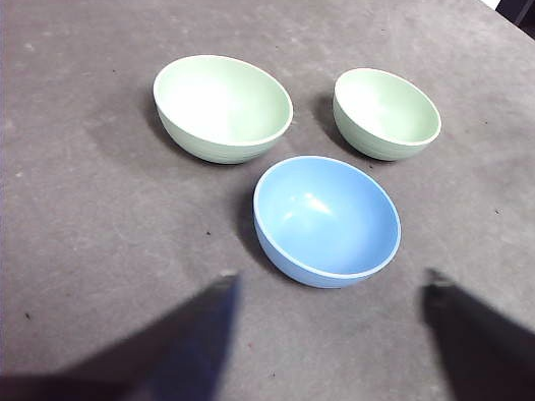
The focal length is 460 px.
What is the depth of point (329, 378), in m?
0.373
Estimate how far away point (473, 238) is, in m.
0.535
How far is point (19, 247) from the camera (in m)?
0.365
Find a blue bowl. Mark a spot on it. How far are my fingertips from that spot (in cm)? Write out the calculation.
Where the fingertips would meet: at (331, 285), depth ≈ 13.3 cm
Blue bowl: at (328, 227), depth ≈ 46.4 cm
Forward = object depth − fingertip depth = 46.4 − 13.3 = 33.1 cm
Right of the fingertips ≈ -0.4 cm
Down from the fingertips ≈ 0.9 cm
Distance = √(forward² + right² + down²) = √(33.1² + (-0.4)² + 0.9²) = 33.1 cm
